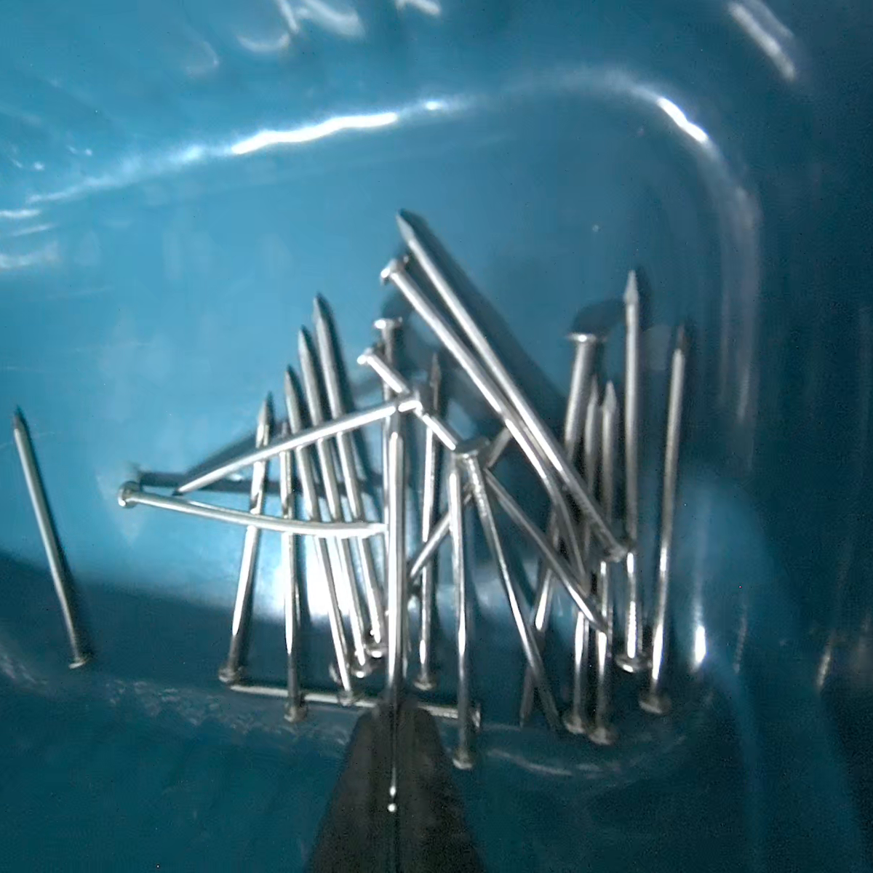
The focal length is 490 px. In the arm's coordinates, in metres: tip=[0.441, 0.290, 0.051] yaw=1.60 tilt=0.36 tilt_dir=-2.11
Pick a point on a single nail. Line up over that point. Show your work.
Single nail: pixel (396, 545)
Going straight down, the gripper lands at: (421, 648)
Error right in the image ~ -0.005 m
Error up in the image ~ 0.026 m
Image right, in the arm's axes = (cos(yaw), sin(yaw)) = (cos(1.60), sin(1.60)) = (-0.029, 1.000)
Image up, in the arm's axes = (-sin(yaw), cos(yaw)) = (-1.000, -0.029)
Move = error right * image right + error up * image up = -0.005 * (-0.029, 1.000) + 0.026 * (-1.000, -0.029) = (-0.026, -0.006) m
Target = tip + move = (0.441, 0.290) + (-0.026, -0.006) = (0.415, 0.284) m
Distance to move = sqrt((-0.026)**2 + (-0.006)**2) = 0.027 m
Lined up before moving (within 0.02 m)? 0.027 >= 0.02, so no
